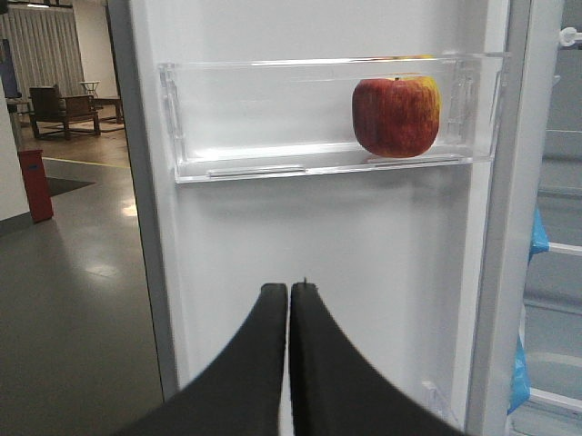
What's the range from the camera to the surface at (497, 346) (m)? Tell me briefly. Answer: The camera is 0.557 m from the surface at (497, 346).
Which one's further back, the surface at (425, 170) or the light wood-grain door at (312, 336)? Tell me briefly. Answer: This image doesn't seem to have a light wood-grain door in it.
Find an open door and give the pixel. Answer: (319, 245)
